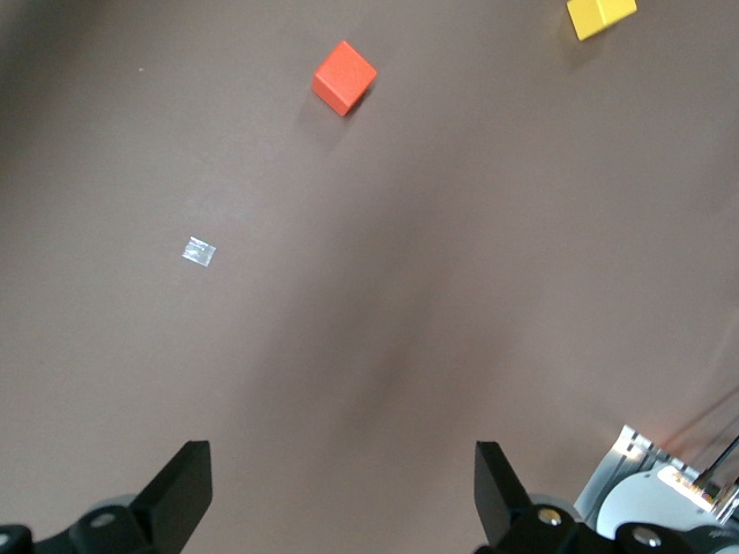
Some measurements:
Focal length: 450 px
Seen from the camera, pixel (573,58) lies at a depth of 0.573 m.
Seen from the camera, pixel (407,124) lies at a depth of 0.534 m.
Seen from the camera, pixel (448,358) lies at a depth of 0.586 m.
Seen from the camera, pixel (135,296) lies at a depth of 0.489 m.
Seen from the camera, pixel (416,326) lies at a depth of 0.570 m.
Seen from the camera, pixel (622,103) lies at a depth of 0.598 m.
